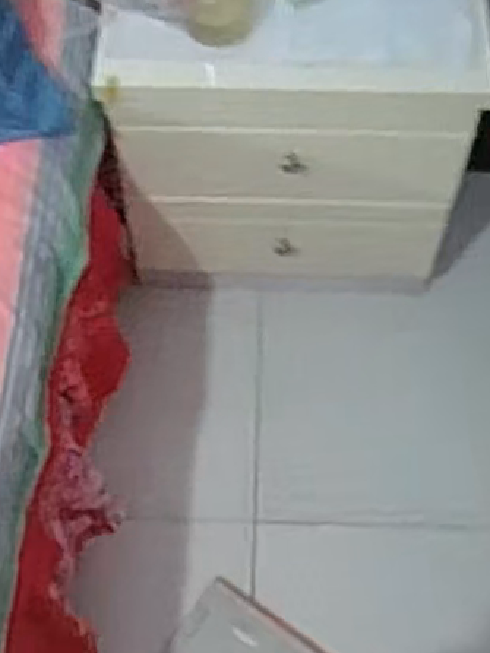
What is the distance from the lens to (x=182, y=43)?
3.675ft

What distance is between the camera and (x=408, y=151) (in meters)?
1.184

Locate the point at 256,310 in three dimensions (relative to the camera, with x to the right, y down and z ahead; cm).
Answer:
(1.8, -2.5, 150.7)

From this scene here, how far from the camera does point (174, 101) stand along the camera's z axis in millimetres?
1128

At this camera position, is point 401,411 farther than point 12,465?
Yes

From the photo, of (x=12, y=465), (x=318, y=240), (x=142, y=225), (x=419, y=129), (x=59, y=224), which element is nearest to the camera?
(x=12, y=465)

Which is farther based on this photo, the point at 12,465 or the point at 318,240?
the point at 318,240

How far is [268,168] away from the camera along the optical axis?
1221 millimetres

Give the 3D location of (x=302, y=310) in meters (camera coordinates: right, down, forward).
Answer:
(0.089, -0.026, 1.522)

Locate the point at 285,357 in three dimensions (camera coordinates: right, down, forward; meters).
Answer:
(0.062, 0.046, 1.489)

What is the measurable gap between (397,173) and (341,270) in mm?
243

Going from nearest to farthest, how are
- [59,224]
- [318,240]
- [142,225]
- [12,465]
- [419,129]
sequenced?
[12,465]
[59,224]
[419,129]
[318,240]
[142,225]

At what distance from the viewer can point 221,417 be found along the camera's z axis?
1425 mm

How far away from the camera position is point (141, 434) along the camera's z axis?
4.960 feet

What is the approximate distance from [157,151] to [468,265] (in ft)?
1.922

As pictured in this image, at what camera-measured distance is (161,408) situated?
151.1cm

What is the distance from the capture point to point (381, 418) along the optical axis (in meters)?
1.482

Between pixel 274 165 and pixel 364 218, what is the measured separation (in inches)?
6.30

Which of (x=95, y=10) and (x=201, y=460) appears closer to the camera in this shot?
(x=95, y=10)

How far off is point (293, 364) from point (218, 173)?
1.230 ft

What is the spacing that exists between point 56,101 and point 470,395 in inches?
30.56

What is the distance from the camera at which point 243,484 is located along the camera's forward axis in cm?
139.7

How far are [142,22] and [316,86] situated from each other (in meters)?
0.219
